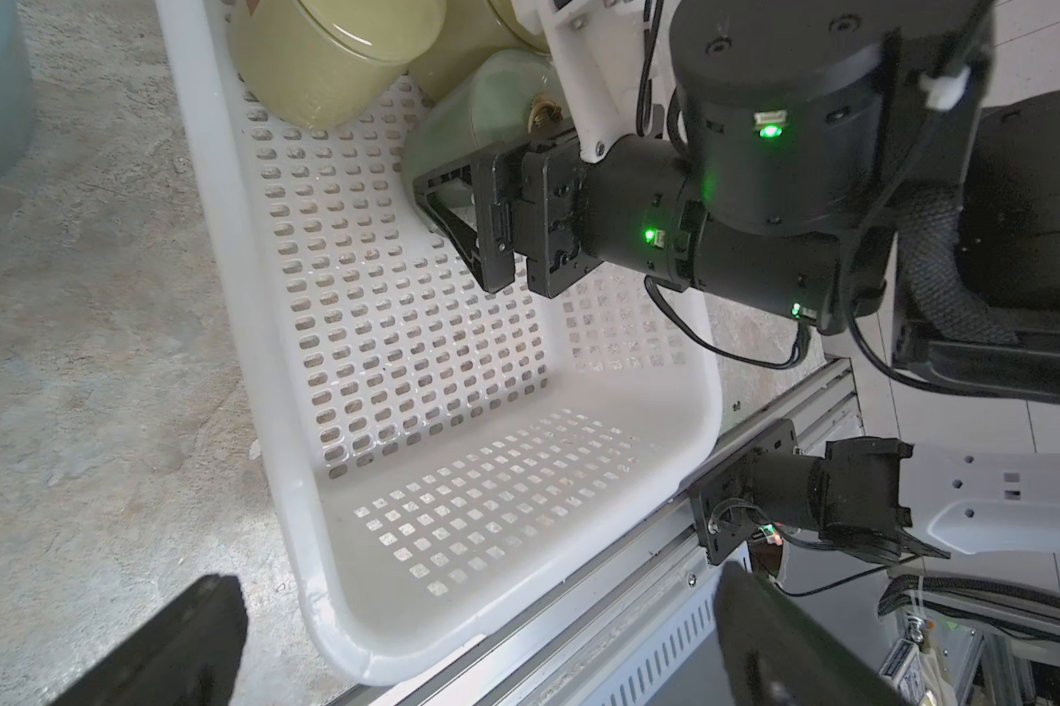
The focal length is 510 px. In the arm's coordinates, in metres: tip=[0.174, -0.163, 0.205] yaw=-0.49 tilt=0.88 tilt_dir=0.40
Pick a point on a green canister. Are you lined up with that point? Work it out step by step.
Green canister: pixel (343, 3)
Where the gripper would land if lowered straight down: (312, 497)
Gap right in the picture ≈ 0.002 m
Gap up in the picture ≈ 0.173 m
Picture right, in the arm's axes = (cos(yaw), sin(yaw)) = (cos(-0.49), sin(-0.49)) = (0.882, -0.471)
Picture up, in the arm's axes = (-sin(yaw), cos(yaw)) = (0.471, 0.882)
Move = gap right × picture right + gap up × picture up = 0.002 × (0.882, -0.471) + 0.173 × (0.471, 0.882) = (0.083, 0.152) m
New position = tip + move = (0.174, -0.163) + (0.083, 0.152) = (0.257, -0.011) m
Length of the move = √(0.083² + 0.152²) = 0.173 m
Lined up (within 0.02 m)? 0.173 ≥ 0.02, so no
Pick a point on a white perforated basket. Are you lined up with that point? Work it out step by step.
White perforated basket: pixel (481, 431)
Where the gripper would land if lowered straight down: (312, 497)
Gap right in the picture ≈ 0.129 m
Gap up in the picture ≈ 0.010 m
Picture right, in the arm's axes = (cos(yaw), sin(yaw)) = (cos(-0.49), sin(-0.49)) = (0.882, -0.471)
Picture up, in the arm's axes = (-sin(yaw), cos(yaw)) = (0.471, 0.882)
Move = gap right × picture right + gap up × picture up = 0.129 × (0.882, -0.471) + 0.010 × (0.471, 0.882) = (0.118, -0.052) m
New position = tip + move = (0.174, -0.163) + (0.118, -0.052) = (0.292, -0.215) m
Length of the move = √(0.118² + (-0.052)²) = 0.129 m
Lined up (within 0.02 m)? 0.129 ≥ 0.02, so no
